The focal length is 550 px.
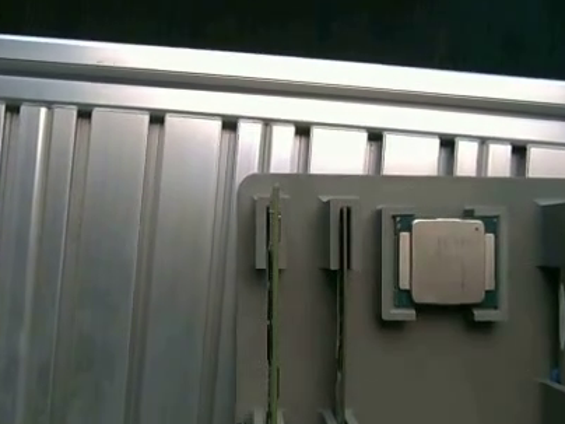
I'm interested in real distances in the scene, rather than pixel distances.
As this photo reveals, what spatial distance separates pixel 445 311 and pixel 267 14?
100.8 centimetres

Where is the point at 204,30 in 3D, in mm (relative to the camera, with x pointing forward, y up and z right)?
(1159, 382, -164)

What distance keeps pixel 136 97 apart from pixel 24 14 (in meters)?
1.007

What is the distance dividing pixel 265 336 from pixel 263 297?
20 millimetres

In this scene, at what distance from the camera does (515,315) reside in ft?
0.966

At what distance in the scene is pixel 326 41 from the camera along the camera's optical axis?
3.881 feet

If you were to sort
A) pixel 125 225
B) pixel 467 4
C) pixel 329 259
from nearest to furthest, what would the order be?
pixel 329 259
pixel 125 225
pixel 467 4

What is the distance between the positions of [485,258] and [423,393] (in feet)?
0.253

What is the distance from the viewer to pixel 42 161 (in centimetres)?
29.4

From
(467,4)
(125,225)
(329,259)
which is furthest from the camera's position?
(467,4)

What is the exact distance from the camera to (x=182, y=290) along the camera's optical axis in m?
0.294

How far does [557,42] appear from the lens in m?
1.234

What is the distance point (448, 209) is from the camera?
29.7 centimetres

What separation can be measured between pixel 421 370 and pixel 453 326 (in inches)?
1.11

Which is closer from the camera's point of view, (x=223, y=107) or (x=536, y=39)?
(x=223, y=107)

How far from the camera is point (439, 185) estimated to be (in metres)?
0.298

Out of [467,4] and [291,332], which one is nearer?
[291,332]

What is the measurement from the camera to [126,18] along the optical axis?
114.5 centimetres

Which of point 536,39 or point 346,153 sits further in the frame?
point 536,39

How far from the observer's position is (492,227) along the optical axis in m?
0.286

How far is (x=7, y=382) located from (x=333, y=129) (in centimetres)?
22.4

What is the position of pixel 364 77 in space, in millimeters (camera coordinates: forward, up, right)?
(307, 73, 44)

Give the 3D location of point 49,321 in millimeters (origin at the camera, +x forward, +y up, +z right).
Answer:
(288, -59, -126)
